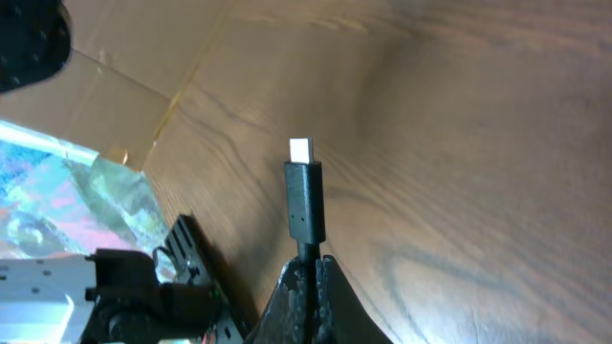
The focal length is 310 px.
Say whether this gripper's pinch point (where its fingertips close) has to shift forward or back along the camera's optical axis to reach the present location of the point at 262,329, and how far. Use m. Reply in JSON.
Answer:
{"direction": "back", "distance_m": 0.034}

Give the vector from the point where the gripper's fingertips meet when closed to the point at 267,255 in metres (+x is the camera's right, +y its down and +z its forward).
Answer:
(-0.044, 0.072, 0.293)

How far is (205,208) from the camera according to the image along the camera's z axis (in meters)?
0.525

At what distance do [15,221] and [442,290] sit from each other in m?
0.919

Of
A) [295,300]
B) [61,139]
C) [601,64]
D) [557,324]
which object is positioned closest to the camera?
[295,300]

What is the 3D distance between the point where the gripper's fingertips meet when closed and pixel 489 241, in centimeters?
19.8

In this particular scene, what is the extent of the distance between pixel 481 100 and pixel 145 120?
752 millimetres

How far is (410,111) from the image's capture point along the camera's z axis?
31.9 centimetres

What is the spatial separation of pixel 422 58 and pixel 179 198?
0.488 meters

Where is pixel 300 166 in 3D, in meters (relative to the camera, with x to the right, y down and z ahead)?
(-0.001, -0.001, 0.093)

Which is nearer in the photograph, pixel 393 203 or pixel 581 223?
pixel 581 223

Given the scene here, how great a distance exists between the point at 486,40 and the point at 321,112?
0.646 feet

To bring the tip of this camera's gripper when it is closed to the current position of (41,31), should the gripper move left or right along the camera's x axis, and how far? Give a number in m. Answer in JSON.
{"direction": "left", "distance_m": 0.139}

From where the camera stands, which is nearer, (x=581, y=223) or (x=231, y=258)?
(x=581, y=223)

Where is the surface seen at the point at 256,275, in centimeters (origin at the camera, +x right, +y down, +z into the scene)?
(-5.8, 13.2, 38.8)

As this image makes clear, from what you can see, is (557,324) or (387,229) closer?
(557,324)

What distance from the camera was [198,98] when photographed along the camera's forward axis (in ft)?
2.327

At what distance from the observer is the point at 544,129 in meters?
0.234

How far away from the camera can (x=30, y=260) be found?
0.265 metres

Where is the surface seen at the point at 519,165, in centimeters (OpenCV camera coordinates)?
(16.7, -0.4, 23.6)

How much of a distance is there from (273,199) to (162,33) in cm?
55.5

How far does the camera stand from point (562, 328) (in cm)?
19.1

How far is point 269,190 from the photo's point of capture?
42.8 cm

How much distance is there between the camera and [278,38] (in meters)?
0.557

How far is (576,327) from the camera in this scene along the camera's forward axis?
18.7cm

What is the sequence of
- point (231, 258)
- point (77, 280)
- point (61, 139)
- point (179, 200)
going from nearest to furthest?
point (77, 280) < point (231, 258) < point (179, 200) < point (61, 139)

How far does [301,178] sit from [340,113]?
306mm
